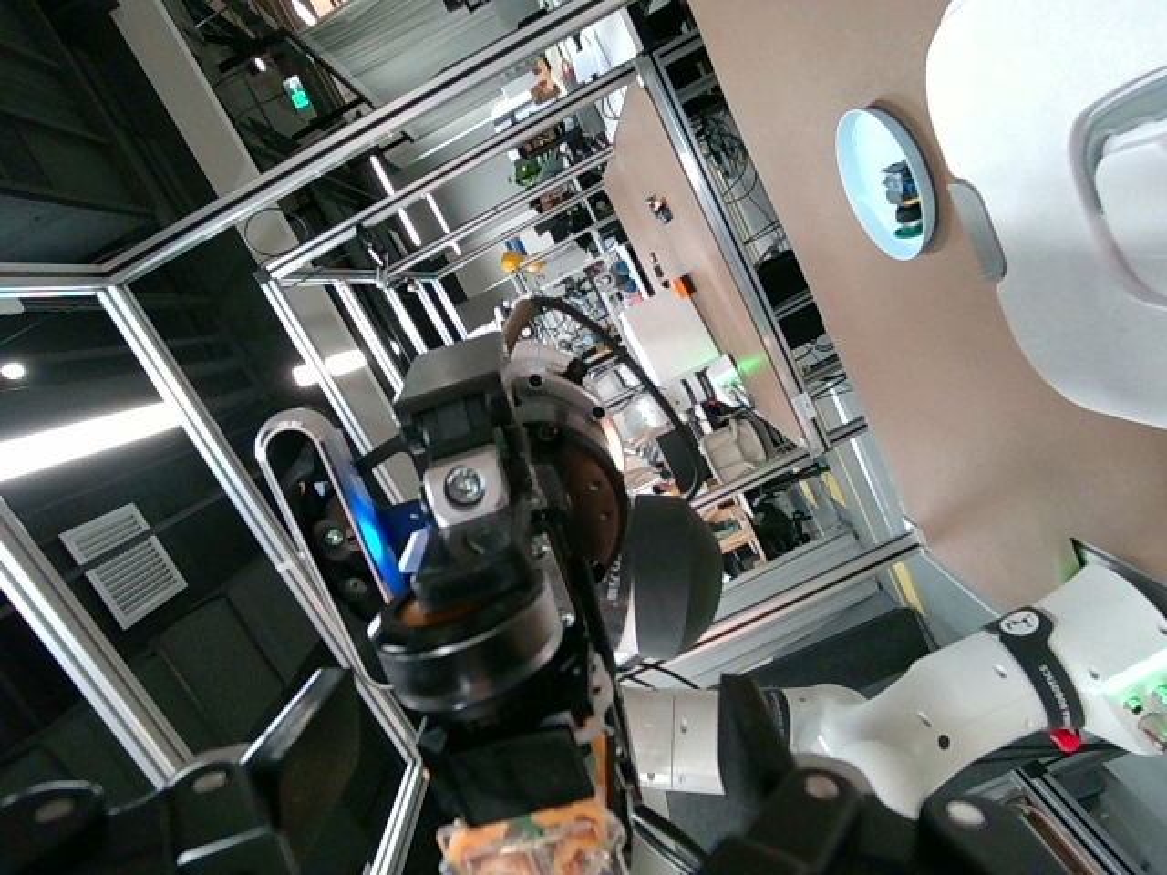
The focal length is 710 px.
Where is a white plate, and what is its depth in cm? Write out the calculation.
Position in the image: (872, 141)
Opposite edges: (859, 109), (914, 256)
Size in the image = sqrt((914 - 859)**2 + (256 - 109)**2) = 157 px
True size ~ 17.7 cm
Distance = focal length * true size / size in the image = 710 * 17.7 / 157 = 80.0 cm
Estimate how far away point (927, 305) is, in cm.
88.3
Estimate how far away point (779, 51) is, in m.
0.940
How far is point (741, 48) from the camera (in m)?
1.074
